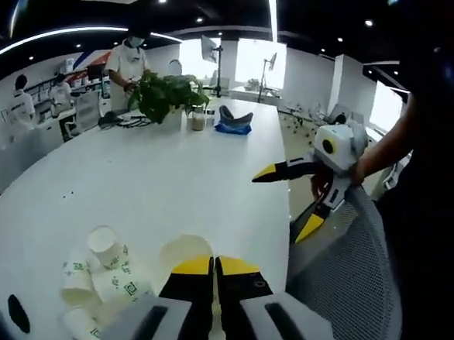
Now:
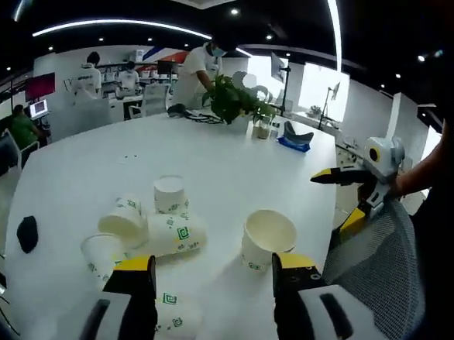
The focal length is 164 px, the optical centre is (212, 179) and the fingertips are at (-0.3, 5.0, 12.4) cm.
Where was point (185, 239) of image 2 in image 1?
[135, 293]
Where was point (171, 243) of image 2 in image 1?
[124, 300]
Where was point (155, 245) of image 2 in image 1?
[110, 305]
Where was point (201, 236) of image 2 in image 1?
[148, 287]
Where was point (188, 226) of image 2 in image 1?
[133, 280]
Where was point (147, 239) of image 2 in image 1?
[101, 302]
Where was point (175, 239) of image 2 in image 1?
[126, 296]
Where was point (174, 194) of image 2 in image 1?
[109, 251]
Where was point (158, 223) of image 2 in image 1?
[105, 286]
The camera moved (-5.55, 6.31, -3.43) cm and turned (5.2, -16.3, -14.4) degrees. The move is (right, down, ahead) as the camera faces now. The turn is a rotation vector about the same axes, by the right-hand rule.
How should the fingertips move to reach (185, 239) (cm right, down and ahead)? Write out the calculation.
Match in image 1: (135, 293)
Lens distortion: too large to triangulate
Depth by eye ~ 21.4 cm
Right of the camera ~ -3.8 cm
Down from the camera ~ 8.3 cm
Offset = (right, down, depth) - fingertips = (-3.8, 8.3, 21.4) - (-0.3, 5.0, 12.4) = (-3.5, 3.3, 9.0) cm
Between the fingers? no
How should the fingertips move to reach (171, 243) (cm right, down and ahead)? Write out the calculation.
Match in image 1: (124, 300)
Lens distortion: too large to triangulate
Depth by eye ~ 20.6 cm
Right of the camera ~ -5.6 cm
Down from the camera ~ 8.7 cm
Offset = (right, down, depth) - fingertips = (-5.6, 8.7, 20.6) - (-0.3, 5.0, 12.4) = (-5.3, 3.7, 8.2) cm
Between the fingers? no
